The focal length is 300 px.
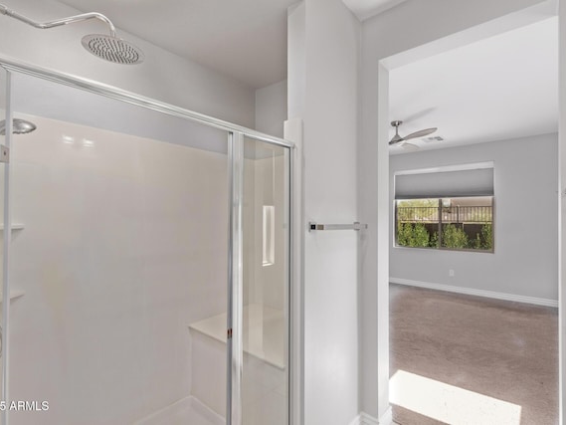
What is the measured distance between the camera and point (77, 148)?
5.20 ft

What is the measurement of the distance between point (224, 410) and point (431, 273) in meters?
5.21

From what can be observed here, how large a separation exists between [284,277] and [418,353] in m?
2.25

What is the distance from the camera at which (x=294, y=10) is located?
1645mm

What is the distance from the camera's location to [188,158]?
79.0 inches

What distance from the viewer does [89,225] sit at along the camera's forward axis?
5.36 feet

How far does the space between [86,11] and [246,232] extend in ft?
5.74

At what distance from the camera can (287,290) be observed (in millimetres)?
1576

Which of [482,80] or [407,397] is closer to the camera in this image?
[407,397]

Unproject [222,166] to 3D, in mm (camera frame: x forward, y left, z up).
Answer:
(1557, 312, 238)

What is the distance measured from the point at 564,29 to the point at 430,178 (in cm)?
489

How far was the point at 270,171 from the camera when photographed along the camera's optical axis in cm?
151

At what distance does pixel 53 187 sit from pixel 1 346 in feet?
2.92

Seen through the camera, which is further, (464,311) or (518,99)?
(464,311)

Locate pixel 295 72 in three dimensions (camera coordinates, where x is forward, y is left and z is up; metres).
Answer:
(1.60, -0.07, 0.76)

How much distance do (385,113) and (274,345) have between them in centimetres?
160

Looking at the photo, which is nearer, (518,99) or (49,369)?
(49,369)

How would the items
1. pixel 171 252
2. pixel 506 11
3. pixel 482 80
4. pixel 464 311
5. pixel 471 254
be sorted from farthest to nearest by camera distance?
1. pixel 471 254
2. pixel 464 311
3. pixel 482 80
4. pixel 171 252
5. pixel 506 11

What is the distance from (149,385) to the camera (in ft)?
5.96

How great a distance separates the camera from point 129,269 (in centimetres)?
179

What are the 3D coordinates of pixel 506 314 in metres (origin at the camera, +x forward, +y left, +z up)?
(4.13, -3.24, -1.47)

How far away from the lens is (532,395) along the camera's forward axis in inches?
87.1

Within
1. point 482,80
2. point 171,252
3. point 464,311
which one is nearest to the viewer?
point 171,252
